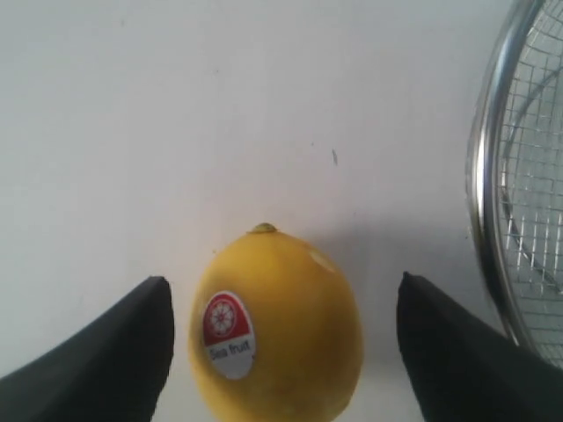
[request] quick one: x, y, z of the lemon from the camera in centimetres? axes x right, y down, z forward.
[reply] -0.1, 4.3, 12.0
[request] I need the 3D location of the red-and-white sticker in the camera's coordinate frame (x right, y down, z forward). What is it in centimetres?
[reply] -1.4, 4.2, 12.2
